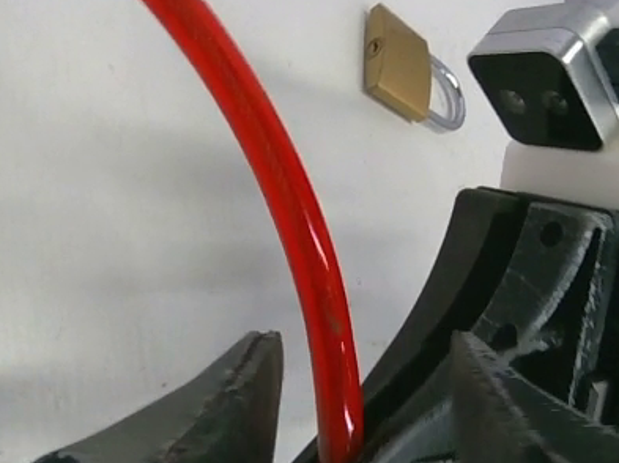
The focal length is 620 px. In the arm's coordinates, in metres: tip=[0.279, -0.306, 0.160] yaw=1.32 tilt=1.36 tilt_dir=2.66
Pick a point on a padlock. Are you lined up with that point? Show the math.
Padlock: pixel (400, 65)
Where the gripper would land if lowered straight down: (102, 406)
Offset right in the image ≈ 0.148 m
Offset up in the image ≈ 0.239 m
Image right, in the arm's axes = (cos(yaw), sin(yaw)) = (cos(1.32), sin(1.32)) = (0.248, 0.969)
Image up, in the arm's axes = (-sin(yaw), cos(yaw)) = (-0.969, 0.248)
Move = offset right × image right + offset up × image up = 0.148 × (0.248, 0.969) + 0.239 × (-0.969, 0.248) = (-0.195, 0.203) m
New position = tip + move = (0.279, -0.306) + (-0.195, 0.203) = (0.084, -0.103) m
Distance to move = √((-0.195)² + 0.203²) = 0.281 m
Lined up (within 0.02 m)? 0.281 ≥ 0.02, so no
